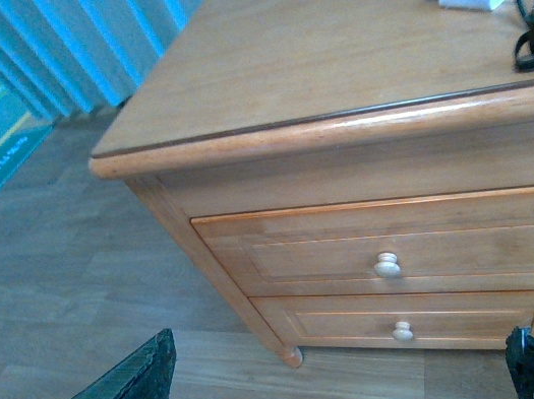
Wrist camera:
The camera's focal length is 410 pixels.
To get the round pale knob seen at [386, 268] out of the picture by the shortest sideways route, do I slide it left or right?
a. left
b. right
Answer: b.
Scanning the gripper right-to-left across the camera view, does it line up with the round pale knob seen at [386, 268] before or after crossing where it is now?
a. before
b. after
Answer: a.
